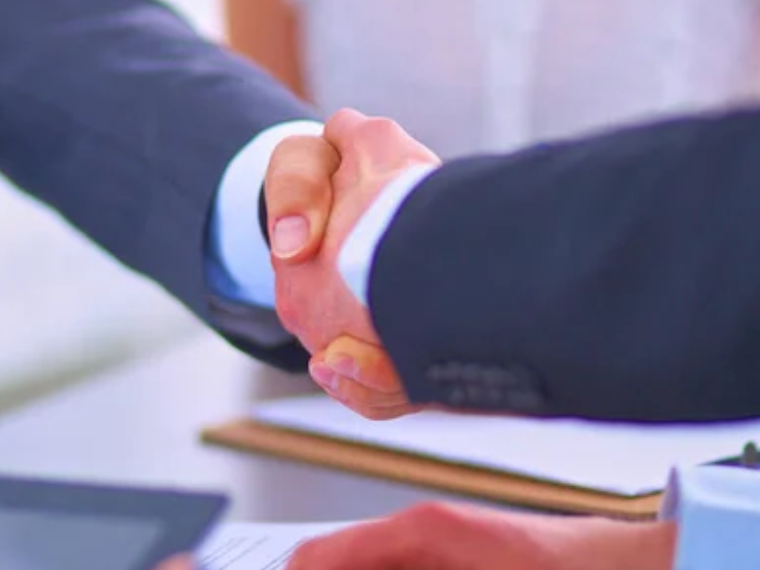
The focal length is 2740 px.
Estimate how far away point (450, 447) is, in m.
1.305
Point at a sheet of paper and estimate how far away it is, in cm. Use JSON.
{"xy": [541, 443], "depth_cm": 130.0}
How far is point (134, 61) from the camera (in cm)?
141.6
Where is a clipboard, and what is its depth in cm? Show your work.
Position in the image: (429, 470)
Endpoints: (205, 431), (656, 513)
Apparent span = √((656 − 205)² + (513 − 431)²) = 458 px
Real span ≈ 21.5 cm
Distance = focal length × real span ÷ apparent span = 2740 × 21.5 ÷ 458 = 128.6 cm
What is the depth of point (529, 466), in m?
1.255
